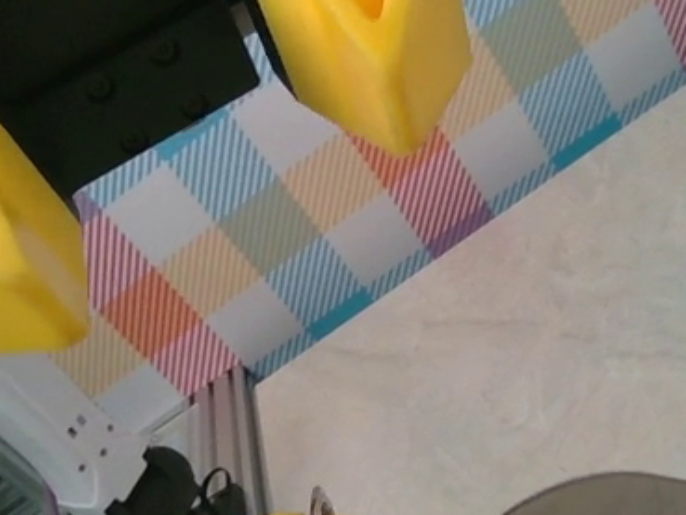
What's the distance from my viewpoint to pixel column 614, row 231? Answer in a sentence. The z-distance from the camera to pixel column 614, row 231 is 665mm.
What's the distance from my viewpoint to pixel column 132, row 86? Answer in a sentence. The z-distance from the camera to pixel column 132, row 86 is 156mm.
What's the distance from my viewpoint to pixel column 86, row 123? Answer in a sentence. The z-distance from the camera to pixel column 86, row 123 is 156mm.
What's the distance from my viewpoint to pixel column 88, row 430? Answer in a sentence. The z-distance from the camera to pixel column 88, row 430 is 506mm.
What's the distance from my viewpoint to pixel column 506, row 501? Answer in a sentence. The z-distance from the camera to pixel column 506, row 501 is 505mm.
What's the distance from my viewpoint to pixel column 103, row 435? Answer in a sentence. The z-distance from the camera to pixel column 103, row 435 is 515mm.
